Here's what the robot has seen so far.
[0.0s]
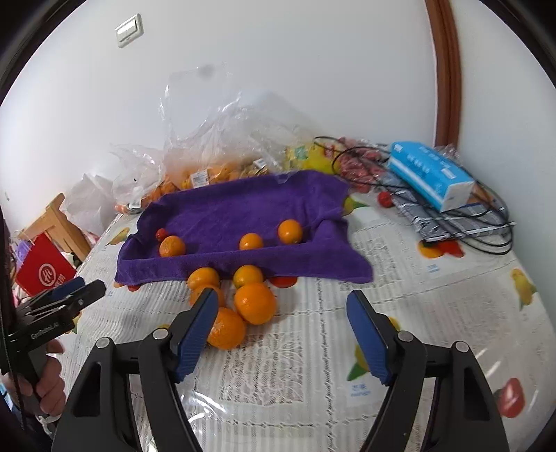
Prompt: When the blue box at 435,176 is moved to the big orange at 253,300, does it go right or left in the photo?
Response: left

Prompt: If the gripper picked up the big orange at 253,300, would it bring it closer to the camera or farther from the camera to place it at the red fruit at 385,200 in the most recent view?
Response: farther

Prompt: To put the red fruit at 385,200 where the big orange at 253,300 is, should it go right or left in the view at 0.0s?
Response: left

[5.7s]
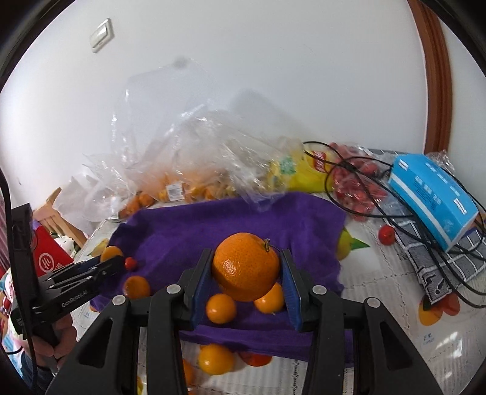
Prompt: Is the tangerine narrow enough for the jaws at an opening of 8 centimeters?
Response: yes

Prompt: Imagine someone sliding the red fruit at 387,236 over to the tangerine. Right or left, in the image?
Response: left

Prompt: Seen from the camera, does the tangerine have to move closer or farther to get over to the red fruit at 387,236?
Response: farther

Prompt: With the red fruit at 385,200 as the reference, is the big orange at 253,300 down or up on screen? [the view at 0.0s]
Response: down

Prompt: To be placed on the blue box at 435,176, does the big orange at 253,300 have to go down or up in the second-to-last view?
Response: up

